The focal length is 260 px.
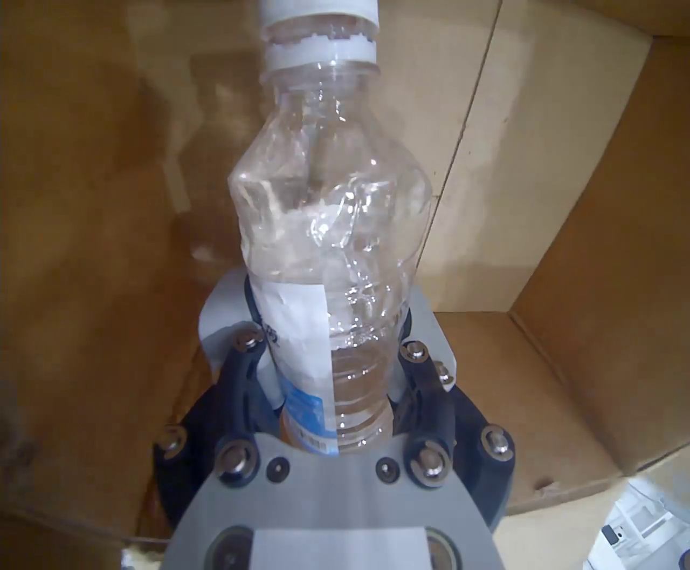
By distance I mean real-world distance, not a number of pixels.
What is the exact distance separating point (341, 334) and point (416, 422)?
0.108ft

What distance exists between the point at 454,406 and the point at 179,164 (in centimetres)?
18.8

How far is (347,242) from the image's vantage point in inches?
2.84

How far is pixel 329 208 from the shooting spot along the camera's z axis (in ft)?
0.225

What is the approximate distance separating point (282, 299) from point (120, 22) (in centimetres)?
16.5

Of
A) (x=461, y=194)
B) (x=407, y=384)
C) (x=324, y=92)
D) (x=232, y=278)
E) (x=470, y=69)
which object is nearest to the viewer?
(x=324, y=92)

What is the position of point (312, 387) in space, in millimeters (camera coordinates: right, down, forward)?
(-8, 35, 92)

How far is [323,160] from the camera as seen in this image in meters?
0.069

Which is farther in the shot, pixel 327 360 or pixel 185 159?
pixel 185 159

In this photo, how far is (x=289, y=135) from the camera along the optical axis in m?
0.071

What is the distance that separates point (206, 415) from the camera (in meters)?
0.075

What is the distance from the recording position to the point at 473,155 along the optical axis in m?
0.170

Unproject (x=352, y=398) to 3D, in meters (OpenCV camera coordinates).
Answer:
(0.007, 0.042, 0.098)

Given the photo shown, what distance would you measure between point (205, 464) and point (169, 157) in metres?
0.165

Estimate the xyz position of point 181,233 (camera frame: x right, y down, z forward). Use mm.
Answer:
(-104, -37, 172)

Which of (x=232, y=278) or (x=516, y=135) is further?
(x=516, y=135)

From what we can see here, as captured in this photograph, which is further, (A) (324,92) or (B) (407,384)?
(B) (407,384)

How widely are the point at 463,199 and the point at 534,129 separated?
0.062 meters

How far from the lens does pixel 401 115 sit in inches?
5.97

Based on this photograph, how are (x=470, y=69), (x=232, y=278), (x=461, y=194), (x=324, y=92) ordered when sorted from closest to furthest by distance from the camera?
(x=324, y=92), (x=232, y=278), (x=470, y=69), (x=461, y=194)

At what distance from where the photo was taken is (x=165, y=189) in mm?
157

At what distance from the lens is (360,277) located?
0.251 ft
